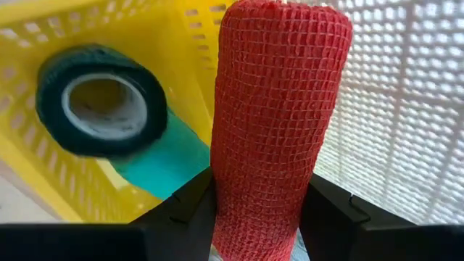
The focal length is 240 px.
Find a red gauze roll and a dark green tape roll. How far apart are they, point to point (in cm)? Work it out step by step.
Red gauze roll: at (286, 40), depth ≈ 5.7 cm
Dark green tape roll: at (110, 134), depth ≈ 9.8 cm
Offset in the image plane ≈ 6.9 cm
Depth offset = 9.8 - 5.7 = 4.1 cm
Total distance = √(offset in the image plane² + depth offset²) = √(6.9² + 4.1²) = 8.0 cm
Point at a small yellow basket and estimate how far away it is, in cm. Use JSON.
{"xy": [162, 31], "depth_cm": 14.0}
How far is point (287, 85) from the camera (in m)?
0.061
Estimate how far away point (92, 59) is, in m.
0.084
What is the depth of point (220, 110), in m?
0.072
